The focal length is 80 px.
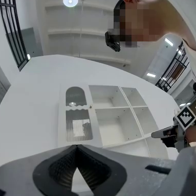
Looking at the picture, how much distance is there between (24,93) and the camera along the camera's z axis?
829 millimetres

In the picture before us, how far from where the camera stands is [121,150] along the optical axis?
0.715 m

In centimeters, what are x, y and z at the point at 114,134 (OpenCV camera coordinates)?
(18.7, 39.2, 80.6)

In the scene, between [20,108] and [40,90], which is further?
[40,90]

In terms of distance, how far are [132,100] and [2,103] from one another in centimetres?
198.6

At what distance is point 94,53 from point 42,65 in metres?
4.124

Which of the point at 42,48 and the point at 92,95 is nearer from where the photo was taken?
the point at 92,95

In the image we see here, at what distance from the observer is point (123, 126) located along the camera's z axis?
0.875 m

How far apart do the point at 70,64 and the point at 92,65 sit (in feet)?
1.710

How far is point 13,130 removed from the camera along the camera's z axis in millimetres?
467

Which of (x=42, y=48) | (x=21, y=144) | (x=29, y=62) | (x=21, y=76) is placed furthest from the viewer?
(x=42, y=48)

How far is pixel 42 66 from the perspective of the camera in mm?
1421

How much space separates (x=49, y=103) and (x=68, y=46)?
4.639 m

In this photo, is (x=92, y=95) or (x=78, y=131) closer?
(x=78, y=131)

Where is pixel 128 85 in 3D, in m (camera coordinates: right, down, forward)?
(0.620, -0.259, 1.599)

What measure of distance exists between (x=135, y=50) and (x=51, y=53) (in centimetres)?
559.3

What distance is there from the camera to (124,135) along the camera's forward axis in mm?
828

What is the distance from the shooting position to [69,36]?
3657mm

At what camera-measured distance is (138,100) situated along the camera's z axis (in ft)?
3.404

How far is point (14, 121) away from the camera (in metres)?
0.526

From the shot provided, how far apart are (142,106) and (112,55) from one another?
17.541 feet

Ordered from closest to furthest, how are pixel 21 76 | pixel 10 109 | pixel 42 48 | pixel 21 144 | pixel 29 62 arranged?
pixel 21 144
pixel 10 109
pixel 21 76
pixel 29 62
pixel 42 48

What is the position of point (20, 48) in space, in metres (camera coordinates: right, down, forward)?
(-1.905, -1.451, 1.218)
